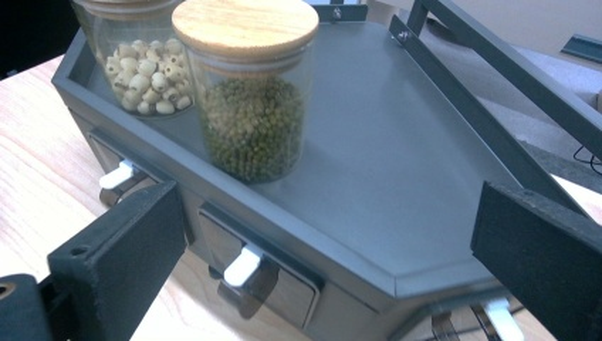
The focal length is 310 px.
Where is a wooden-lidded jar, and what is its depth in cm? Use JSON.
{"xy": [247, 39], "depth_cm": 12.6}
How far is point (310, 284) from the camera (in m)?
0.15
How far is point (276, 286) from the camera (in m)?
0.18
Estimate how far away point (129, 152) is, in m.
0.19
